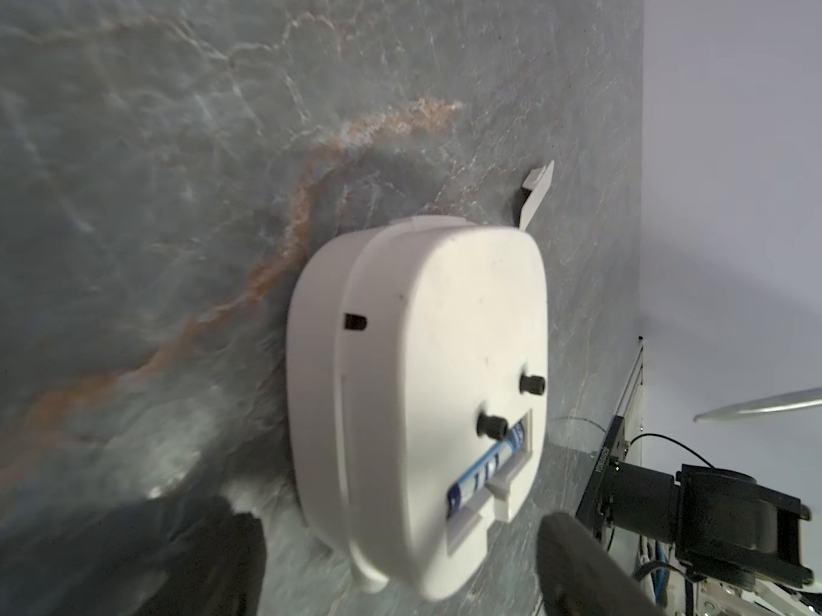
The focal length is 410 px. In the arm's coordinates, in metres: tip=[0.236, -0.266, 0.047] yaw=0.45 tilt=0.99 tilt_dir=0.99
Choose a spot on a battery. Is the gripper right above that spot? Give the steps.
Battery: pixel (475, 483)
Where the gripper would land: (395, 534)
Offset right in the picture ≈ 0.027 m
Offset up in the picture ≈ 0.004 m
Picture right, in the arm's axes = (cos(yaw), sin(yaw)) = (cos(0.45), sin(0.45)) = (0.900, 0.435)
Picture up, in the arm's axes = (-sin(yaw), cos(yaw)) = (-0.435, 0.900)
Move = offset right × picture right + offset up × picture up = 0.027 × (0.900, 0.435) + 0.004 × (-0.435, 0.900) = (0.023, 0.015) m
Goal = tip + move = (0.236, -0.266) + (0.023, 0.015) = (0.259, -0.251) m
Distance to move = √(0.023² + 0.015²) = 0.027 m
Lined up (within 0.02 m)? 0.027 ≥ 0.02, so no
